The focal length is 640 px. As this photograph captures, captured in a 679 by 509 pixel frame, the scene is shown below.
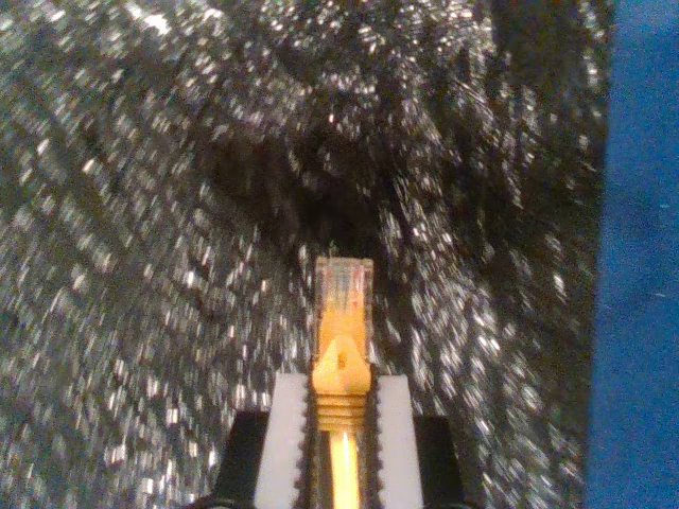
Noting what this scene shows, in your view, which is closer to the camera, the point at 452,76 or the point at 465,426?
the point at 452,76

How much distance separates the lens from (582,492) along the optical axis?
0.22 m

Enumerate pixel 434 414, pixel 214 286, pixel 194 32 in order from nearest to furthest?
1. pixel 194 32
2. pixel 214 286
3. pixel 434 414

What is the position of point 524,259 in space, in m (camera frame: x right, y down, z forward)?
(0.051, 0.002, 0.188)

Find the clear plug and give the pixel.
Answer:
(343, 283)

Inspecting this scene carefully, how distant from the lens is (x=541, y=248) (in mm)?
188

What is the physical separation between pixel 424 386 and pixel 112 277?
0.314 feet

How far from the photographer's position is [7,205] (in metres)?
0.16

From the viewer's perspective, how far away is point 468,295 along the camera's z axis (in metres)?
0.19

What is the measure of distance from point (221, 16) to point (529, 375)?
0.452ft

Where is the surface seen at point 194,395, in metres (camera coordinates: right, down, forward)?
(-0.044, 0.041, 0.185)

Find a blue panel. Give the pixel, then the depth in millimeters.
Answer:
(641,256), 197 millimeters

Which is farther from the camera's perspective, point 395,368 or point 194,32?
point 395,368

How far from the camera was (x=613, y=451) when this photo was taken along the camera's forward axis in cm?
22.0

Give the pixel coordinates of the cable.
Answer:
(343, 350)

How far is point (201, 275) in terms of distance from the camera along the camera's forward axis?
174mm

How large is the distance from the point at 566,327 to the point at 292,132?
103mm

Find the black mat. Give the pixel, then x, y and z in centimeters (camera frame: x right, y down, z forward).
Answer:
(127,266), at (-5.8, 0.4, 17.0)

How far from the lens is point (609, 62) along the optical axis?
0.17 m

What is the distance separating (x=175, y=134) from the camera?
6.34 inches

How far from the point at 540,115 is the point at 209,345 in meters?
0.11
